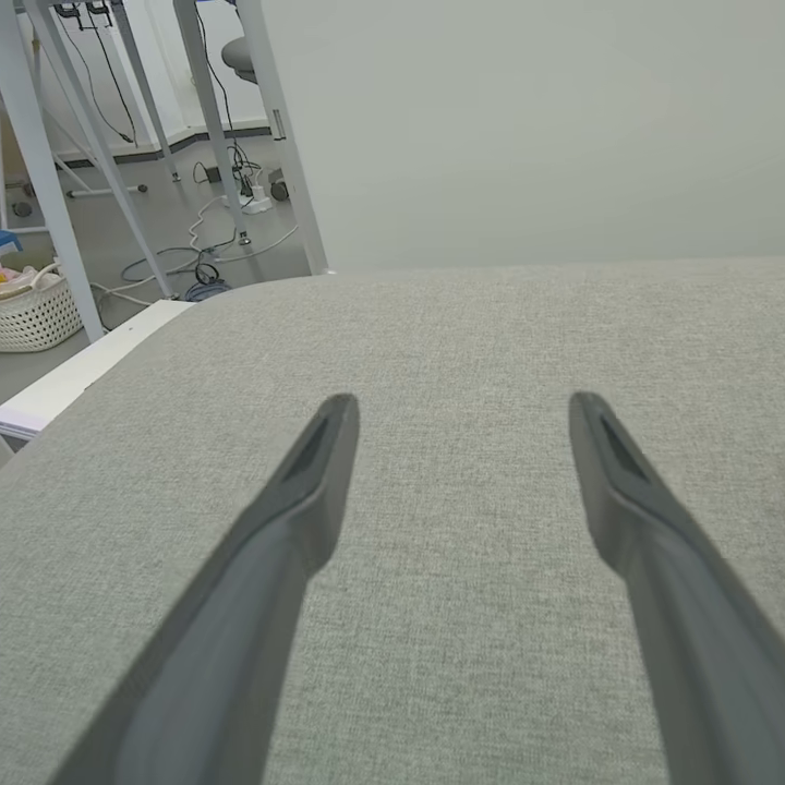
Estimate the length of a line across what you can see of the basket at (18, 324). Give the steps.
Real span: about 13.9 cm
Opposite edges: (4, 294), (31, 351)
Apparent span = sqrt((31 - 4)^2 + (351 - 294)^2) = 63 px
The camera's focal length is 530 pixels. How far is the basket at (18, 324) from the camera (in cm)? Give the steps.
Depth = focal length * real span / apparent span = 530 * 13.9 / 63 = 116.9 cm
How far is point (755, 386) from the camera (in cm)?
26.6
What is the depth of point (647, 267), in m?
0.405
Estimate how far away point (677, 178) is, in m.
0.592
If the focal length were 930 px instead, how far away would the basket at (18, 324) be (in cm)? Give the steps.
Depth = focal length * real span / apparent span = 930 * 13.9 / 63 = 205.2 cm
